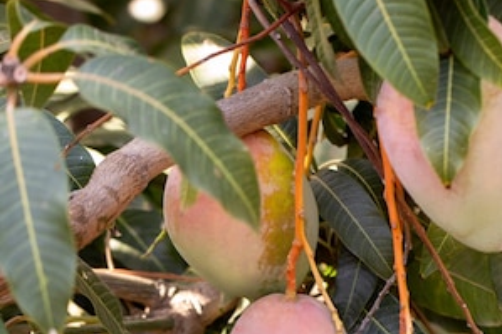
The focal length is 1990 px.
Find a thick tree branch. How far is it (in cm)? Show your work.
Pixel: (153, 158)
Endpoints: (69, 212), (355, 61)
Apparent size = sqrt((355 - 69)**2 + (212 - 61)**2) = 323 px
Real size ~ 18.0 cm
Depth = focal length * real size / apparent size = 1990 * 18.0 / 323 = 110.9 cm
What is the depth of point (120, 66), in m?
0.961
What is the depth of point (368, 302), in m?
1.239
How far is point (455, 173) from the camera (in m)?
0.991
